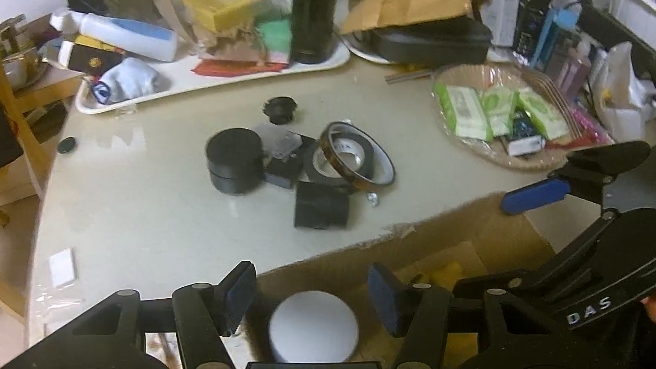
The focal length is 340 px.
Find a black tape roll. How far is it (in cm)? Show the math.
Pixel: (321, 206)
Edge pixels: (295, 204), (348, 209)
Size in the image = sqrt((348 - 295)^2 + (209 - 204)^2) = 53 px
Physical size: about 4.6 cm
Distance = focal length * physical size / size in the image = 340 * 4.6 / 53 = 29.5 cm
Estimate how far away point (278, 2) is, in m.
0.465
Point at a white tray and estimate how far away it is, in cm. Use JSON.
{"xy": [177, 72], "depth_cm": 46.6}
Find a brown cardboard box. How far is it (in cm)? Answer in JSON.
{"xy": [489, 241], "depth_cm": 28.2}
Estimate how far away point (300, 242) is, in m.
0.307
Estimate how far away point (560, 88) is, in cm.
50.8
